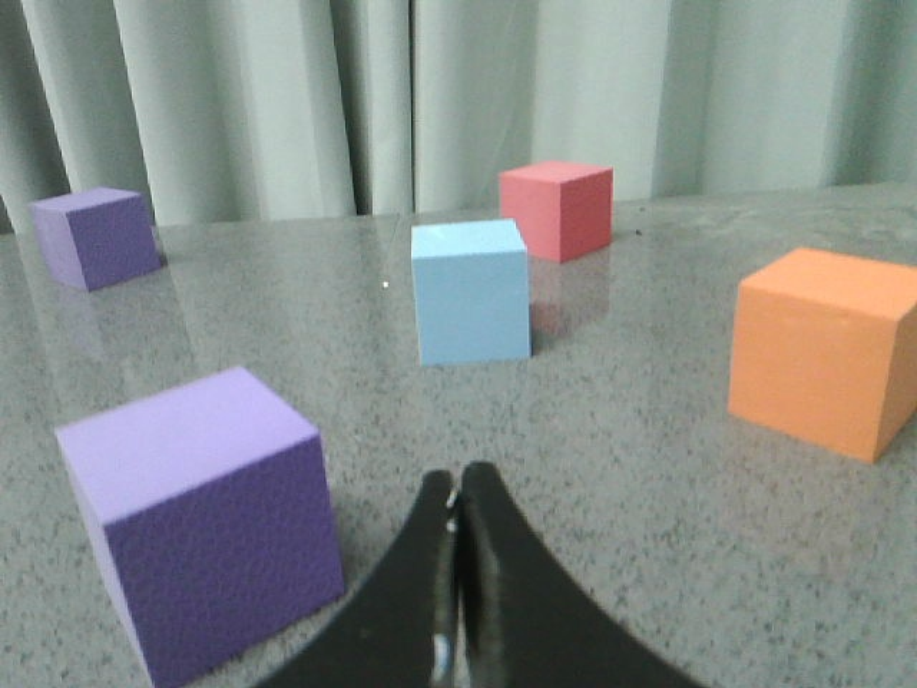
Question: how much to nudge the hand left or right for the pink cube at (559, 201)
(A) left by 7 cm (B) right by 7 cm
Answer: (B)

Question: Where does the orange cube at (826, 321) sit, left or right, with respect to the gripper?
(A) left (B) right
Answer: (B)

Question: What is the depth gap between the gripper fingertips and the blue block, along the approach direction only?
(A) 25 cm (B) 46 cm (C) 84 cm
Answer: (A)

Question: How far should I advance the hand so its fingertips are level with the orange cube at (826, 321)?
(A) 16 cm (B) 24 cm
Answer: (A)

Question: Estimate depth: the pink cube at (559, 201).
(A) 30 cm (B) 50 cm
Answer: (B)

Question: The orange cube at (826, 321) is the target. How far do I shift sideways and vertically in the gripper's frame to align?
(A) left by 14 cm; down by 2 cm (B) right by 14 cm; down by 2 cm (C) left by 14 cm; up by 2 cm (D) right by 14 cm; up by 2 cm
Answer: (B)

